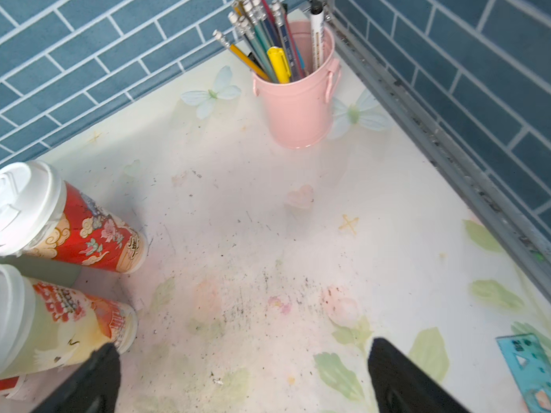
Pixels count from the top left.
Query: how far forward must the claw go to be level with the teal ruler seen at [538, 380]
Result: 8.0 centimeters or so.
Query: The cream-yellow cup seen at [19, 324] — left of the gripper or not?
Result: yes
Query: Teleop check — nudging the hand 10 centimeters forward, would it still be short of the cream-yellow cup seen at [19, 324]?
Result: no
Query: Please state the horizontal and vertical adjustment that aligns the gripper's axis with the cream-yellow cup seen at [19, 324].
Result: The gripper should go 17.0 centimeters left and 8.3 centimeters down.
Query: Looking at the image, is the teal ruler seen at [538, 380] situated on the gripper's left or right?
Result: Should be right.
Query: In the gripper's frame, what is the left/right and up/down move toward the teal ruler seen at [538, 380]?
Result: To center the teal ruler seen at [538, 380] on the tool axis, the gripper moves 26.2 centimeters right and 14.6 centimeters down.
